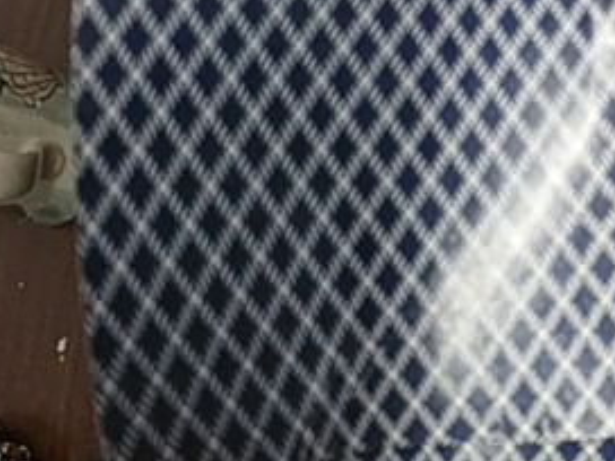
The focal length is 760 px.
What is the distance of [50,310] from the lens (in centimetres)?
37.8

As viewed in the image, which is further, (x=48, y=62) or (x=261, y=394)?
(x=48, y=62)

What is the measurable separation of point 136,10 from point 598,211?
0.141 ft

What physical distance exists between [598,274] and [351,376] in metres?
0.02

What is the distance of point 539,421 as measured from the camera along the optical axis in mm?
66

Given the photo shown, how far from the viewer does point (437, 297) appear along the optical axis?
0.07 m

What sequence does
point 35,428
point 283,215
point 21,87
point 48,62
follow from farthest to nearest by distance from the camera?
point 48,62 > point 35,428 > point 21,87 > point 283,215

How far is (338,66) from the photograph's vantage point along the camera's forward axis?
0.06 metres

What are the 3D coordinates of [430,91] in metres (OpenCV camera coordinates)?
(0.010, -0.012, 0.063)

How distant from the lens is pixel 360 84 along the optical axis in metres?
0.06

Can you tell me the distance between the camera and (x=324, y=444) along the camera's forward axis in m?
0.07

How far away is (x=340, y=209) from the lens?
63 millimetres

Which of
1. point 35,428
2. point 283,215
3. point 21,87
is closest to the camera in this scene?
point 283,215

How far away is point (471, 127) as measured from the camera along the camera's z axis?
0.212 feet

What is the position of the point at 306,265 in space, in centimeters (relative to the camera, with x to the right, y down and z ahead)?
(0.0, 0.3, 6.3)

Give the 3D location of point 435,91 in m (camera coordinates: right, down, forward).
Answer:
(0.011, -0.012, 0.063)

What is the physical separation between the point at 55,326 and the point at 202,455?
336mm

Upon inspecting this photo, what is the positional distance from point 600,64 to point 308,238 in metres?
0.03

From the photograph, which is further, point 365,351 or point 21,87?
point 21,87

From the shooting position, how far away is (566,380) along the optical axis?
65 millimetres

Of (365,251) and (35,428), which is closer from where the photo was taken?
(365,251)

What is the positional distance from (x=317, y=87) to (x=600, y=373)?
3.6cm
